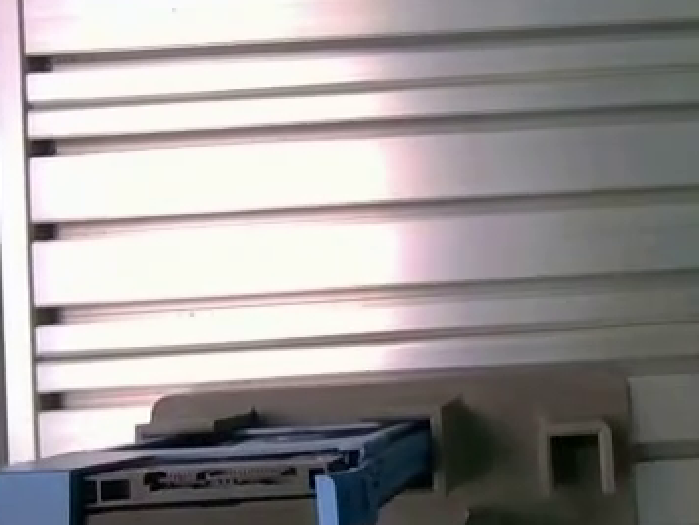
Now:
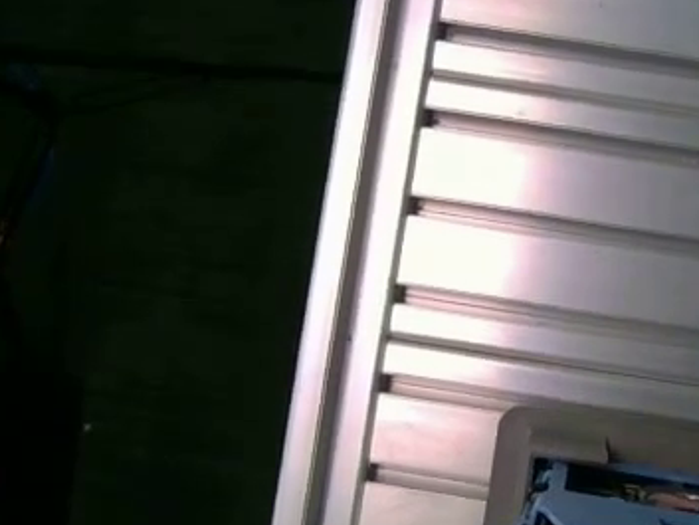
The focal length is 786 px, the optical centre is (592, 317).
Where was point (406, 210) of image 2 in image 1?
[33, 237]
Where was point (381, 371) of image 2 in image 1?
[38, 391]
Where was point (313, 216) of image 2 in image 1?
hidden
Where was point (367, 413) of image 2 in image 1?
[33, 433]
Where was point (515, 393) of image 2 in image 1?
[167, 384]
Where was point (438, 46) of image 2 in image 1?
[32, 79]
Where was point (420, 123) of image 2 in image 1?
[30, 154]
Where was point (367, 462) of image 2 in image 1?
hidden
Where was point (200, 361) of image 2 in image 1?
hidden
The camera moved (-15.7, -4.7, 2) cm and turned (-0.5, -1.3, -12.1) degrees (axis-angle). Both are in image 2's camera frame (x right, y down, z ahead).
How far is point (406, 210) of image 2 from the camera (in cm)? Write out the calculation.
Same point in image 1: (33, 237)
Lens distortion: too large to triangulate
Estimated depth: about 35.0 cm
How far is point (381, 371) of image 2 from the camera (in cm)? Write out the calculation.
Same point in image 1: (38, 391)
Lens distortion: too large to triangulate
Estimated depth: about 34.9 cm
